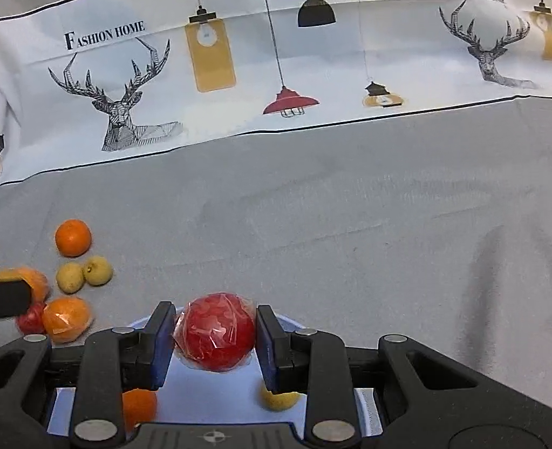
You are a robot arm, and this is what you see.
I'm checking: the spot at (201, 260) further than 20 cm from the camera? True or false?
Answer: true
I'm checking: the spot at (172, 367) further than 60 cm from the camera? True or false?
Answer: false
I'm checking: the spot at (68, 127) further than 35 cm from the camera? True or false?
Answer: true
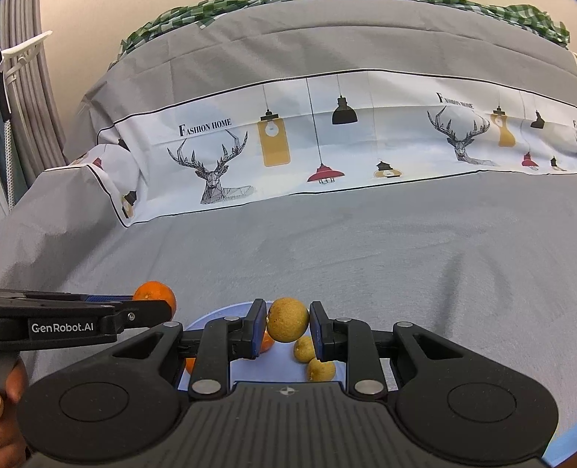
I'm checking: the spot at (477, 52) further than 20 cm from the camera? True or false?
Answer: true
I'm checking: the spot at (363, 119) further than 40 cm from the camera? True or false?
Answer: true
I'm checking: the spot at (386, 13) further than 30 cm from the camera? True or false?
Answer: true
